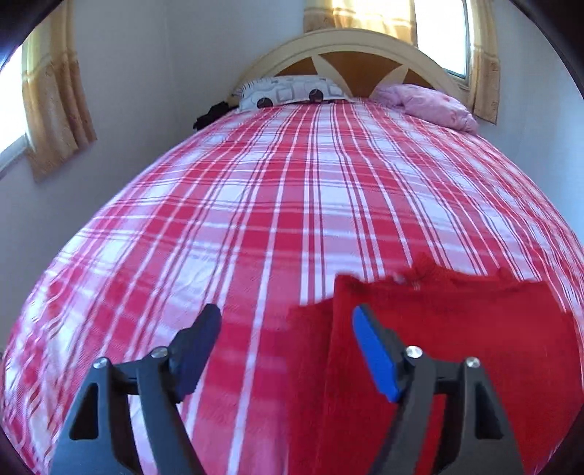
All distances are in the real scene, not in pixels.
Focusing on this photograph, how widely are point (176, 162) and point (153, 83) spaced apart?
1.302 metres

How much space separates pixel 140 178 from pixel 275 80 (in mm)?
927

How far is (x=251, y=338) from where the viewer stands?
0.188m

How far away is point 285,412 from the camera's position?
139 millimetres

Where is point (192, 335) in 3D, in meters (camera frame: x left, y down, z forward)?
(0.038, 0.035, 0.081)

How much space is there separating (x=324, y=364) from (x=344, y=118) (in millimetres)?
818

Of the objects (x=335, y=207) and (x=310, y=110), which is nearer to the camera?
(x=335, y=207)

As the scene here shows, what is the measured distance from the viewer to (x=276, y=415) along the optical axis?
0.137 meters

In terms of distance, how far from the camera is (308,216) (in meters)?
0.299

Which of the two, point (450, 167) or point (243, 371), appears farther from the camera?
point (450, 167)

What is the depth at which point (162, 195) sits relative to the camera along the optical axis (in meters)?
0.375

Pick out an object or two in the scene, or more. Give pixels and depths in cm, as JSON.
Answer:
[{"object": "plaid bedspread", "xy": [292, 183], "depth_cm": 36.5}, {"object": "red garment", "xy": [456, 329], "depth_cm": 15.8}]

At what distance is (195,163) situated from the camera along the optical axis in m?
0.468

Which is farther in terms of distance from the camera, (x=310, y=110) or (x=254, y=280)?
(x=310, y=110)

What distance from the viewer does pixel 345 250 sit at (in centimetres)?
25.2

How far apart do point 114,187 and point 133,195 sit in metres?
0.984

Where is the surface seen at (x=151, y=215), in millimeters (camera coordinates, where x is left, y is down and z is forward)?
(230, -58, 332)

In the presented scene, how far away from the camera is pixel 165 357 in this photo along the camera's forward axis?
2.59 inches
